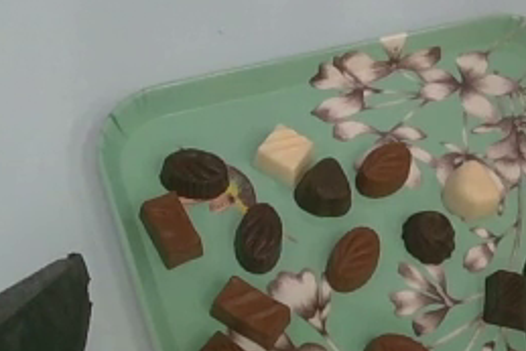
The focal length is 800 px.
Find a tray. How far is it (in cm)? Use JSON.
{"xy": [472, 88], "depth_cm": 49.2}
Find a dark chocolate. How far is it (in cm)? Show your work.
Pixel: (177, 244)
Opposite edges: (156, 199), (187, 261)
Apparent span = √((187 − 156)² + (261 − 199)²) = 69 px
Real span ≈ 3.5 cm
Distance = focal length × real span ÷ apparent span = 800 × 3.5 ÷ 69 = 40.6 cm
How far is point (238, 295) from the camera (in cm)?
37.9
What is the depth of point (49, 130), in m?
0.430
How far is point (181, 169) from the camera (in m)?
0.414
